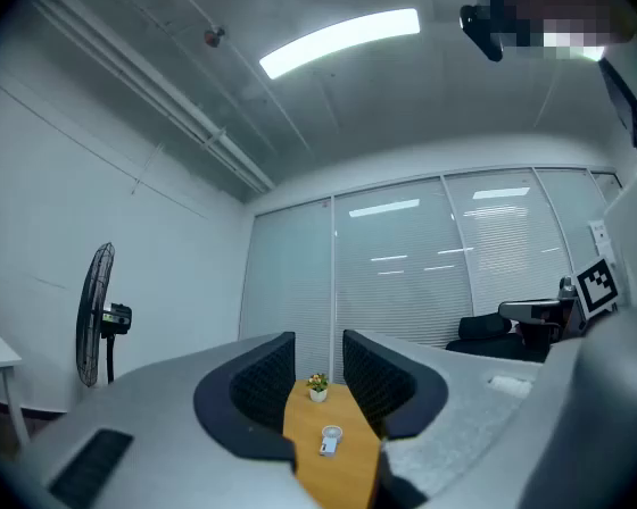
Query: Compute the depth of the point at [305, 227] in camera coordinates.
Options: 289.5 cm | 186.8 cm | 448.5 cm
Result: 186.8 cm
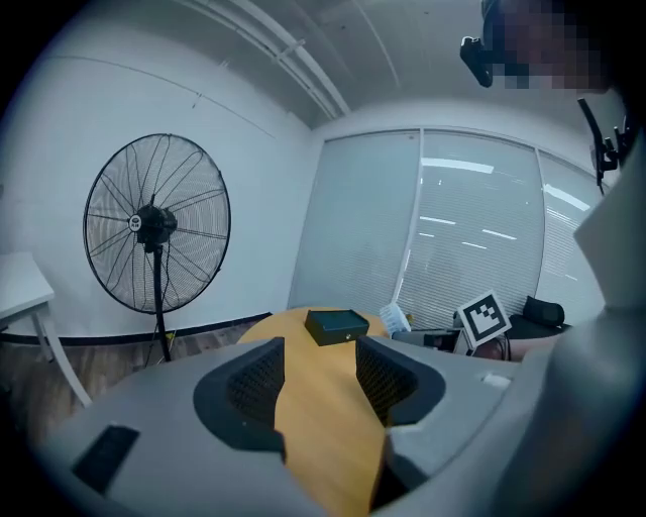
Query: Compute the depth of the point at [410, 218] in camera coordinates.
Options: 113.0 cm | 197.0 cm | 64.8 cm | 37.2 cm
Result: 113.0 cm
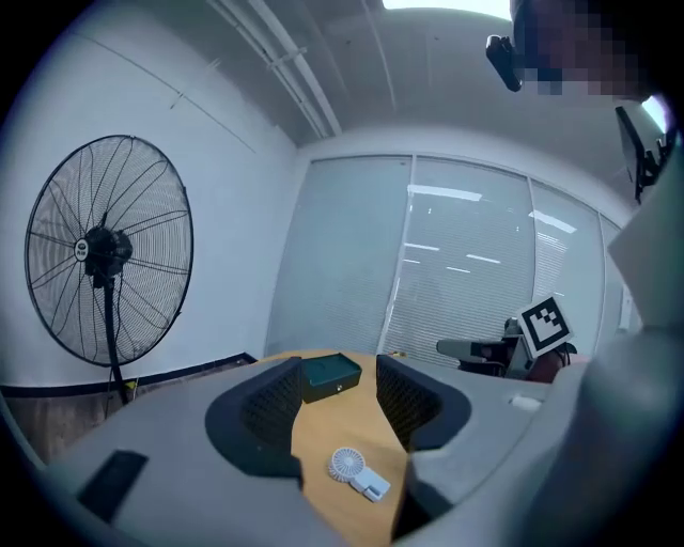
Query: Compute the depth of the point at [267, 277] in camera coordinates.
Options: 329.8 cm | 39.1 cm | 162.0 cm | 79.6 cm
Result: 162.0 cm
